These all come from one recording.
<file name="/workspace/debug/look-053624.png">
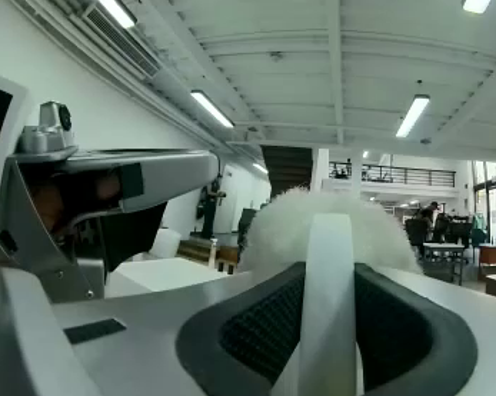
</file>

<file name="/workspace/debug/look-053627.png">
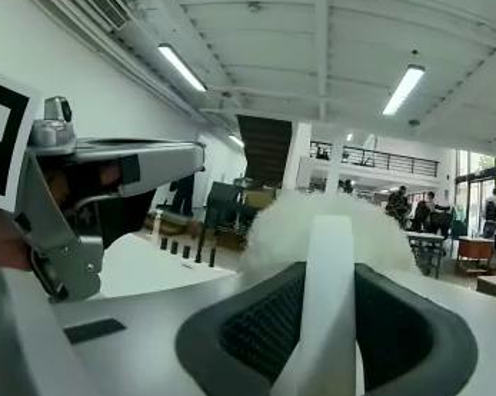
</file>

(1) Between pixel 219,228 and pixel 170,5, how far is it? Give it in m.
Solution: around 3.52 metres
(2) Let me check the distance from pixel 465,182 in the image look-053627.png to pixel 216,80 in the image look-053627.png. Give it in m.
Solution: around 6.61 metres
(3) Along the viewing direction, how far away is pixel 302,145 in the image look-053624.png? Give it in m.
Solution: around 4.47 metres
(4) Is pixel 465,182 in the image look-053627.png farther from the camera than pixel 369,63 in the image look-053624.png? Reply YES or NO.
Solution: YES
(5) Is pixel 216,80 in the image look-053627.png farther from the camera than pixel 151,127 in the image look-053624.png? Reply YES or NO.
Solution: NO
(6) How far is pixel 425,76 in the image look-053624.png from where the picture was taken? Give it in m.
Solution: around 1.67 metres
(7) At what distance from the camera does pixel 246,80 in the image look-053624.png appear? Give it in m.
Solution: around 2.98 metres
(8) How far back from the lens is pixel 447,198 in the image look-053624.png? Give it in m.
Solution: around 4.28 metres
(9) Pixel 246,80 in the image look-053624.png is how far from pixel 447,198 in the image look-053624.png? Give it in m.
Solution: around 5.93 metres
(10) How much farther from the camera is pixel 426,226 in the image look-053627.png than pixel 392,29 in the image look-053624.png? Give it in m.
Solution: 2.32 metres
